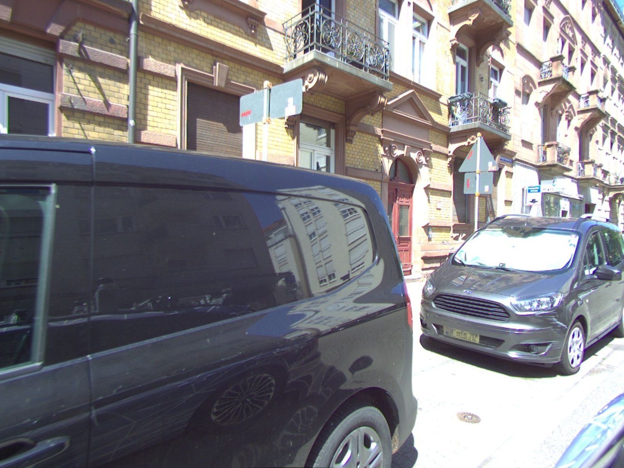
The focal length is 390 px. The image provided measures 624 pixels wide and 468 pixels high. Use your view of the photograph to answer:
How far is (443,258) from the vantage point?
207 inches

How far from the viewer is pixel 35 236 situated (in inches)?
41.0

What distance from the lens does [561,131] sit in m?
19.9

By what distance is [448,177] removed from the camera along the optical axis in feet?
39.9

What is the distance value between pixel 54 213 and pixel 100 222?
0.41ft

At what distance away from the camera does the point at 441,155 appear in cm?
1184

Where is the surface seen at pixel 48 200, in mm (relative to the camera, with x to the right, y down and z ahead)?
(-766, -94, 1081)

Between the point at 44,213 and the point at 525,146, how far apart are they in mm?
18348

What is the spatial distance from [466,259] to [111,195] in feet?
15.4

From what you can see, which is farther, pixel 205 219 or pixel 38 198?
pixel 205 219

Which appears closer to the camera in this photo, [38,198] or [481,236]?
[38,198]

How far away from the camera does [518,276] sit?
4.26 metres

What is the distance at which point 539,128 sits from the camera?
1731cm

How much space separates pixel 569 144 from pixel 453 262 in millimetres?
16540

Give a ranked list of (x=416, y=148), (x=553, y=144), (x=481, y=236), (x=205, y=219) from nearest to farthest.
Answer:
(x=205, y=219) → (x=481, y=236) → (x=416, y=148) → (x=553, y=144)

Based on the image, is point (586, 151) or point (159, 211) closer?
point (159, 211)

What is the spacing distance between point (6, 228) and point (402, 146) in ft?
33.5

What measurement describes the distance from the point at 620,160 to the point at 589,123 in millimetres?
9585

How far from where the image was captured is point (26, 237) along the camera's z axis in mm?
999

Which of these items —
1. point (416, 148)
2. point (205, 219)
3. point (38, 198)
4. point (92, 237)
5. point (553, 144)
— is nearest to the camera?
point (38, 198)

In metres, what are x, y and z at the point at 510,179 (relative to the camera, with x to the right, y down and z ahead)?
(7.62, -2.02, 15.32)

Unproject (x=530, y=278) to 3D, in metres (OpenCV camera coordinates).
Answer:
(2.24, 0.44, 4.11)

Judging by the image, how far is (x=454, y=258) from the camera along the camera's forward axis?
533cm
